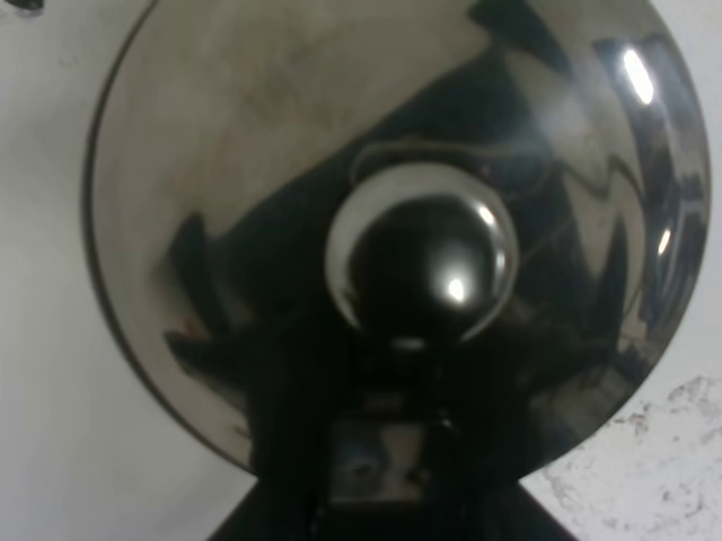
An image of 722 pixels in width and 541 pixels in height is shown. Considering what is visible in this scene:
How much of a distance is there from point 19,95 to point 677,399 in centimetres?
18.1

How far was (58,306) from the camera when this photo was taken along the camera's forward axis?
177mm

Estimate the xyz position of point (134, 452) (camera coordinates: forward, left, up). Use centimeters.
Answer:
(18.3, 6.1, -4.7)

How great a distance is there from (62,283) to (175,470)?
0.057 metres

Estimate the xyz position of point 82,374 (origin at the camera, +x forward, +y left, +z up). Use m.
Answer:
(0.180, 0.074, -0.026)

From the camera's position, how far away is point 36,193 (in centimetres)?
17.2

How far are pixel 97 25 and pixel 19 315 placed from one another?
75mm

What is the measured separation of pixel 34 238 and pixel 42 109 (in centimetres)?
3.2

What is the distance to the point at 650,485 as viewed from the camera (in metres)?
0.181

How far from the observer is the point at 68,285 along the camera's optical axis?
0.176 m

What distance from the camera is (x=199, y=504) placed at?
184 mm

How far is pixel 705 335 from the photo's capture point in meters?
0.174

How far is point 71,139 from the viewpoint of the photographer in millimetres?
169

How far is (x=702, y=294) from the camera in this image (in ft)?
0.563

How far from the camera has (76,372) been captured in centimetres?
18.0

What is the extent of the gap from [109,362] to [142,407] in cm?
1.5

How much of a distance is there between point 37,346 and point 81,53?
7.5 cm

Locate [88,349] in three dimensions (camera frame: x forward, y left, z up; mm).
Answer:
(178, 72, -19)
